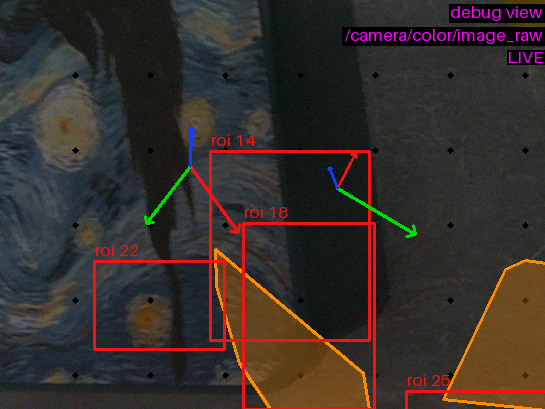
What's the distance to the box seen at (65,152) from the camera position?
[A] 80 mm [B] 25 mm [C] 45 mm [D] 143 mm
[D] 143 mm
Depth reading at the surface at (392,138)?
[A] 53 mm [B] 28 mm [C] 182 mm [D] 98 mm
[C] 182 mm
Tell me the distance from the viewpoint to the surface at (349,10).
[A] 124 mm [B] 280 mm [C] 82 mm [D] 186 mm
[D] 186 mm
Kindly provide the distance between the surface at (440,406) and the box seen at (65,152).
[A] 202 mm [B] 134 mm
[B] 134 mm
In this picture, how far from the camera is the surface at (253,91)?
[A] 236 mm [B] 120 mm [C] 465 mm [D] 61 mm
[B] 120 mm
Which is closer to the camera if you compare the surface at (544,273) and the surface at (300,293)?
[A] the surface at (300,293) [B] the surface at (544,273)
[A] the surface at (300,293)
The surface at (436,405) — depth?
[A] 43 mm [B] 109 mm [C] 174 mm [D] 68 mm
[C] 174 mm
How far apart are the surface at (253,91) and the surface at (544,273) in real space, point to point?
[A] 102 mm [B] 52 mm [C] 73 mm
[A] 102 mm
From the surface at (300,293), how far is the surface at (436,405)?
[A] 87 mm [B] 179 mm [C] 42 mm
[A] 87 mm
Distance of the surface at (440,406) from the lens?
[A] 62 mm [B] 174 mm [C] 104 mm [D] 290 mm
[B] 174 mm
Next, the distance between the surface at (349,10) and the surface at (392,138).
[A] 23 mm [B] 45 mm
[B] 45 mm
